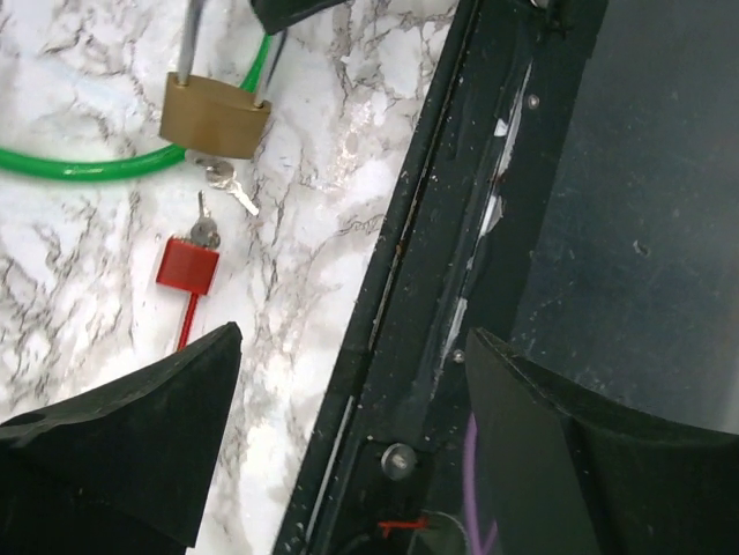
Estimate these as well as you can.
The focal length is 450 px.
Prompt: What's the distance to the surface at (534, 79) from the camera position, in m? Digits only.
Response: 0.411

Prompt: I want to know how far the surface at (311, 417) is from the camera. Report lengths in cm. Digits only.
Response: 34.9

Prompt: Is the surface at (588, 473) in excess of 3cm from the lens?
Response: yes

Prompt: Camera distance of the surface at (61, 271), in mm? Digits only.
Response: 284

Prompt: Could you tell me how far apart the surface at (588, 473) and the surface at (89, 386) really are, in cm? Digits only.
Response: 31.6

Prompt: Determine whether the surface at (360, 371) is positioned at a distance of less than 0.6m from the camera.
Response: yes

